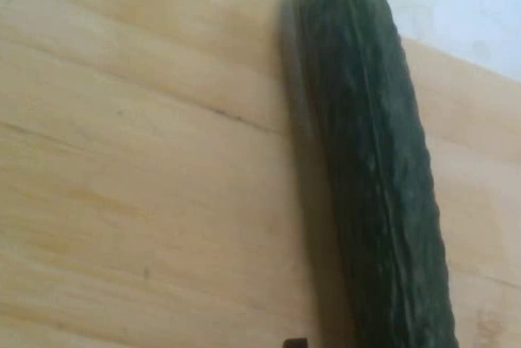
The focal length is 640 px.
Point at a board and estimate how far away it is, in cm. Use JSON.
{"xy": [165, 239], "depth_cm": 22.8}
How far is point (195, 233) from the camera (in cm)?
23.2
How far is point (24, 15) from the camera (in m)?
0.234
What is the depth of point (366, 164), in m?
0.229
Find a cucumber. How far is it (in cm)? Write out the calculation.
Pixel: (356, 73)
Edges: (337, 229), (438, 211)
Size in the image = √((438 - 337)² + (229 - 211)²) = 103 px
Physical size ≈ 3.7 cm
Depth = focal length × physical size / size in the image = 640 × 3.7 / 103 = 23.0 cm
